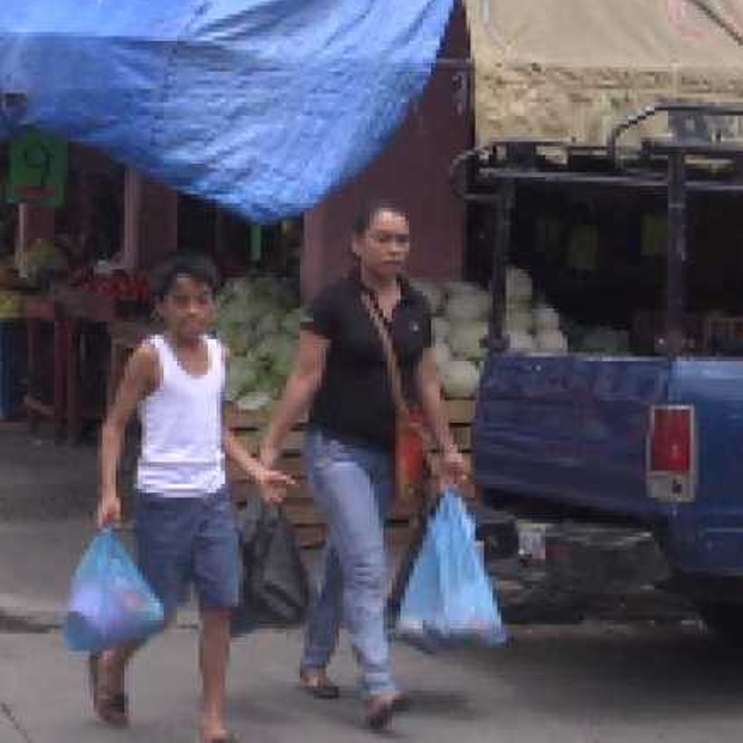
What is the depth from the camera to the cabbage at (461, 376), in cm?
906.2
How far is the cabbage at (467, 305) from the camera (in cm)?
919.5
